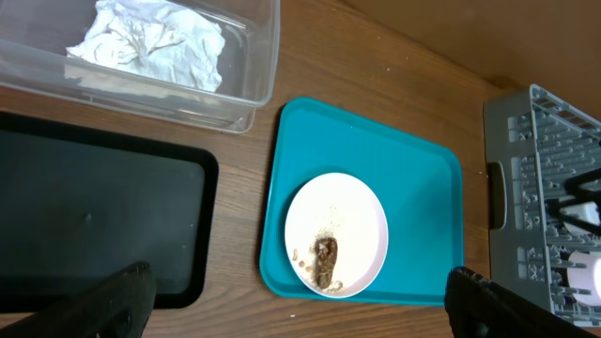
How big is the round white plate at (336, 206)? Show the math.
Physical size ≈ 18.6 cm
Edge pixels: (336, 173), (336, 298)
Size in the image = 298 − 173 = 125 px
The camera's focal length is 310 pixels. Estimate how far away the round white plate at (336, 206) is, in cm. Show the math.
Depth = focal length × physical size ÷ size in the image = 310 × 18.6 ÷ 125 = 46.1 cm
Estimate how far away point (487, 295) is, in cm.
7.5
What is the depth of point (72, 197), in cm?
34.0
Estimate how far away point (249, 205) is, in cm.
43.0
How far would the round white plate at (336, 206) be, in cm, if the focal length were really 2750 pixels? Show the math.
Depth = focal length × physical size ÷ size in the image = 2750 × 18.6 ÷ 125 = 409.2 cm
